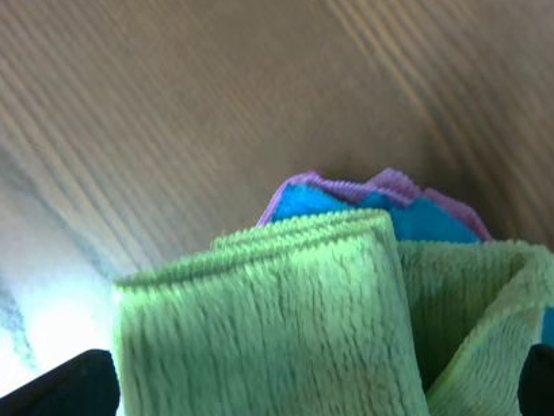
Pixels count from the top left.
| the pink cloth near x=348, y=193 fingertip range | 0.098 metres |
